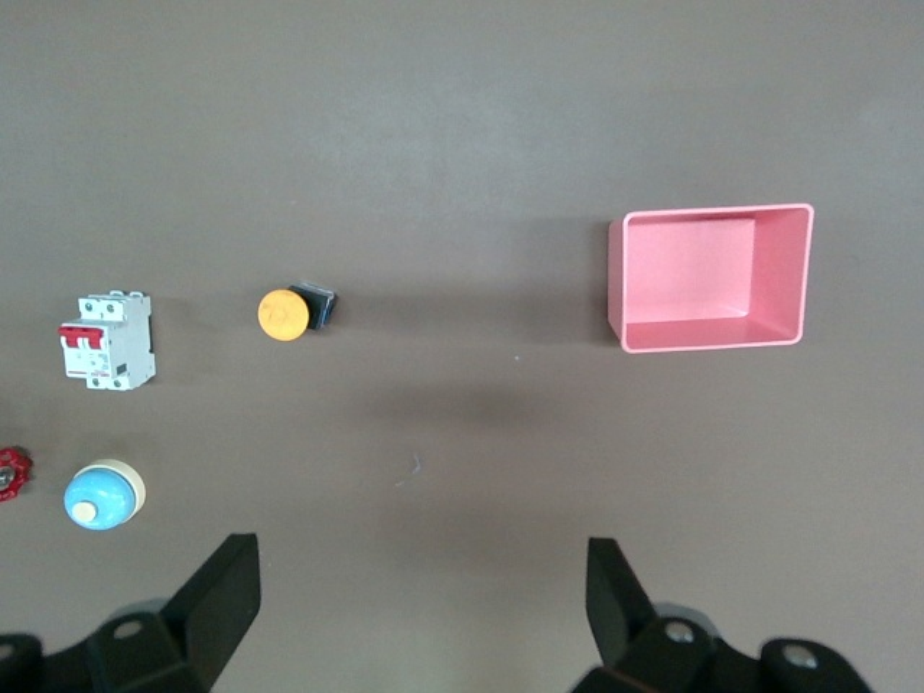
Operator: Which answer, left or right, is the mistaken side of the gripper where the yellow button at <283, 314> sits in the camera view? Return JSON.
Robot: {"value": "right"}
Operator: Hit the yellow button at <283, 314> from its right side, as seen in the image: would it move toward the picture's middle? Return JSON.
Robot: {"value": "no"}
